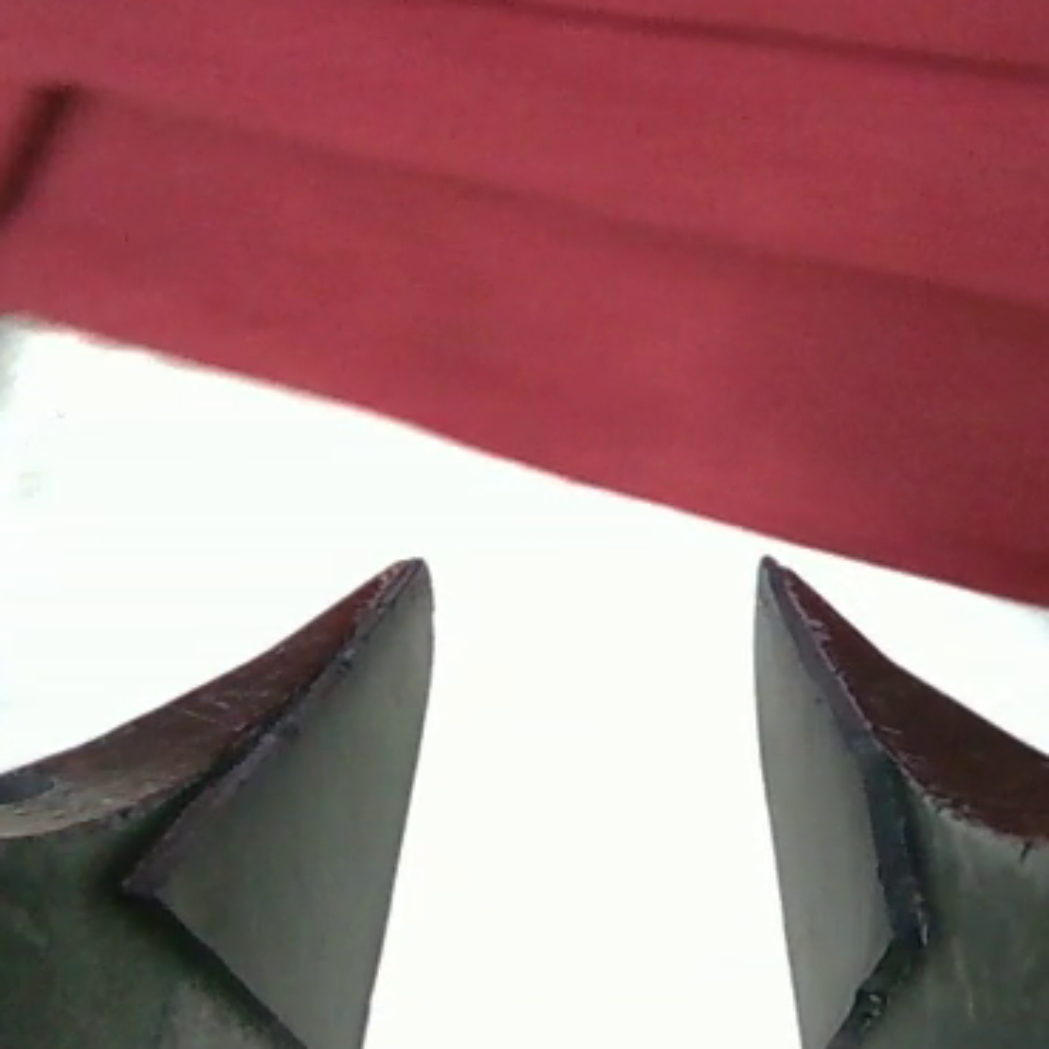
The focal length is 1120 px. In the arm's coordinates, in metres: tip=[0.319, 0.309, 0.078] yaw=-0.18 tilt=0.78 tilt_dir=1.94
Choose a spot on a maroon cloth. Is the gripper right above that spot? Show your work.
Maroon cloth: pixel (976, 180)
Where the gripper would land: (759, 485)
Gap right in the image ≈ 0.035 m
Gap up in the image ≈ 0.053 m
Image right, in the arm's axes = (cos(yaw), sin(yaw)) = (cos(-0.18), sin(-0.18)) = (0.984, -0.179)
Image up, in the arm's axes = (-sin(yaw), cos(yaw)) = (0.179, 0.984)
Move = gap right × image right + gap up × image up = 0.035 × (0.984, -0.179) + 0.053 × (0.179, 0.984) = (0.044, 0.046) m
Target = tip + move = (0.319, 0.309) + (0.044, 0.046) = (0.363, 0.355) m
Length of the move = √(0.044² + 0.046²) = 0.064 m
Lined up (within 0.02 m)? 0.064 ≥ 0.02, so no
